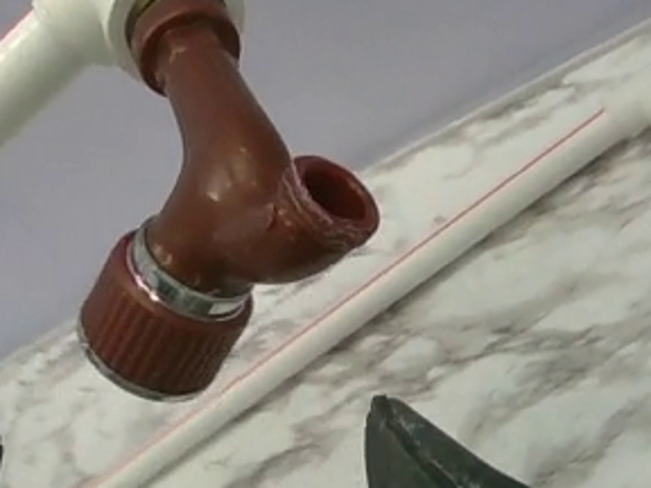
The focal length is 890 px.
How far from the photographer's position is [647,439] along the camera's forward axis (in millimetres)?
496

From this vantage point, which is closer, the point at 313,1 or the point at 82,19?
the point at 82,19

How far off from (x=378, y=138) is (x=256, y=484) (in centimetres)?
30.4

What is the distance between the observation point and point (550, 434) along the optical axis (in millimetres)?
529

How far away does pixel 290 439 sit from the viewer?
641 mm

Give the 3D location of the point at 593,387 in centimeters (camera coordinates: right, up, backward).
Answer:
(15.4, -8.4, -53.2)

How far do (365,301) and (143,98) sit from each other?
24.4 cm

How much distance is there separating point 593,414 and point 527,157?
21.3cm

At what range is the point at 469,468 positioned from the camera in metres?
0.110

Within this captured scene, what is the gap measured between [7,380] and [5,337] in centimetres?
5.0

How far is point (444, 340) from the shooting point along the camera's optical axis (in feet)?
2.013

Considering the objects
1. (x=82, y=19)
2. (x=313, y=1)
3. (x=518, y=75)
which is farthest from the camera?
(x=518, y=75)

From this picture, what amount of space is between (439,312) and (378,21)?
21.9cm

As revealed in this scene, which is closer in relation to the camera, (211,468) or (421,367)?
(421,367)

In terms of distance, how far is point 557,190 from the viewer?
24.82 inches

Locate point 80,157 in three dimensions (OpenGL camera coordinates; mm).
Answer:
(-213, 75, -756)

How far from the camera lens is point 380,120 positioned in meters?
0.745

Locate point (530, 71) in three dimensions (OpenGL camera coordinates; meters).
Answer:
(0.153, 0.130, -0.710)

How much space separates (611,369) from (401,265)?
168mm

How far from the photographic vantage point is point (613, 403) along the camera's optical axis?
20.44 inches

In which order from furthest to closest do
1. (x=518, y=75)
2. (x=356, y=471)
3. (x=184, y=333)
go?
(x=518, y=75), (x=356, y=471), (x=184, y=333)

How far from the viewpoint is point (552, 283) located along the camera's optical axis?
59.0 centimetres
